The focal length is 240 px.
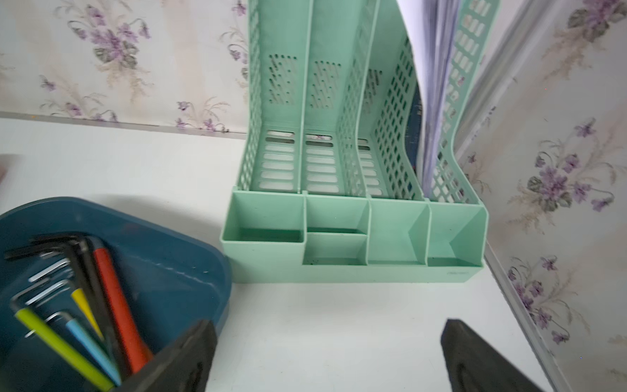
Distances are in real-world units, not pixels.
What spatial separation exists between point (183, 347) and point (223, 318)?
17.0 cm

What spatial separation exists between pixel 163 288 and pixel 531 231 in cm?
55.3

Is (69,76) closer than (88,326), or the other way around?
(88,326)

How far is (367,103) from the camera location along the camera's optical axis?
49.6 cm

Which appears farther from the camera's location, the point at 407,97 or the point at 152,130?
the point at 152,130

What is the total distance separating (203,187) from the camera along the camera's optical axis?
1.282 ft

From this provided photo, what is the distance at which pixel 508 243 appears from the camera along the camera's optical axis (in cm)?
42.6

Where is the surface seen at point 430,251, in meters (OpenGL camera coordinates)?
(0.182, -0.080, -0.363)

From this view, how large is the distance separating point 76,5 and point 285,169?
1.287 ft

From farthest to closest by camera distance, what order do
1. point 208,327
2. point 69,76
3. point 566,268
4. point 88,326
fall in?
point 69,76 → point 566,268 → point 88,326 → point 208,327

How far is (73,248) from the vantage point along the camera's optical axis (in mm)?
283

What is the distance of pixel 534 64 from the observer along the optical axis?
1.306 feet

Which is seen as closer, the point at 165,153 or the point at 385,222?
the point at 385,222

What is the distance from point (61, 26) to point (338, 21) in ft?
1.466

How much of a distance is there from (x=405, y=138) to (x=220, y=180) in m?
0.310

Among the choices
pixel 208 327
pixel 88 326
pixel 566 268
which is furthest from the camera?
pixel 566 268

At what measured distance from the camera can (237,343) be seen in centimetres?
25.6

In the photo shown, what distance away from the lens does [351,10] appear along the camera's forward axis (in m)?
0.386

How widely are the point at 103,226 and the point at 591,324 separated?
634 millimetres

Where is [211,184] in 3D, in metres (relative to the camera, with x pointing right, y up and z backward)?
(-0.166, 0.018, -0.397)

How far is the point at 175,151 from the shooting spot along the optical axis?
0.434 metres

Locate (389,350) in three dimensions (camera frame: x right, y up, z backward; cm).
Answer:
(8.9, -16.8, -27.4)

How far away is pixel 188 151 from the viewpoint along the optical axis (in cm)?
43.8
